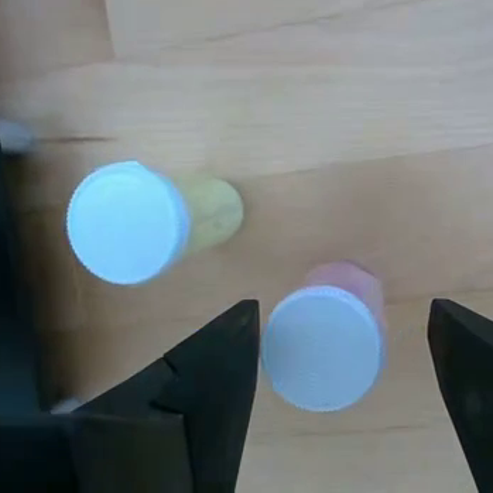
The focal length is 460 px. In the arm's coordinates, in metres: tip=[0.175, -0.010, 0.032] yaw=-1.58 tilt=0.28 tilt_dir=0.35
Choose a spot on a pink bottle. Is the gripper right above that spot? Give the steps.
Pink bottle: pixel (324, 343)
Where the gripper would land: (341, 322)
Error right in the picture ≈ -0.004 m
Error up in the picture ≈ -0.001 m
Picture right, in the arm's axes = (cos(yaw), sin(yaw)) = (cos(-1.58), sin(-1.58)) = (-0.009, -1.000)
Picture up, in the arm's axes = (-sin(yaw), cos(yaw)) = (1.000, -0.009)
Move = error right × picture right + error up × picture up = -0.004 × (-0.009, -1.000) + (-0.001) × (1.000, -0.009) = (-0.001, 0.004) m
Goal = tip + move = (0.175, -0.010) + (-0.001, 0.004) = (0.174, -0.006) m
Distance to move = √((-0.001)² + 0.004²) = 0.004 m
Lined up (within 0.02 m)? 0.004 < 0.02, so yes
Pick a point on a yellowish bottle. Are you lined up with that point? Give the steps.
Yellowish bottle: pixel (144, 221)
Where the gripper would land: (341, 322)
Error right in the picture ≈ -0.044 m
Error up in the picture ≈ 0.025 m
Picture right, in the arm's axes = (cos(yaw), sin(yaw)) = (cos(-1.58), sin(-1.58)) = (-0.009, -1.000)
Picture up, in the arm's axes = (-sin(yaw), cos(yaw)) = (1.000, -0.009)
Move = error right × picture right + error up × picture up = -0.044 × (-0.009, -1.000) + 0.025 × (1.000, -0.009) = (0.025, 0.044) m
Goal = tip + move = (0.175, -0.010) + (0.025, 0.044) = (0.200, 0.034) m
Distance to move = √(0.025² + 0.044²) = 0.051 m
Lined up (within 0.02 m)? 0.051 ≥ 0.02, so no
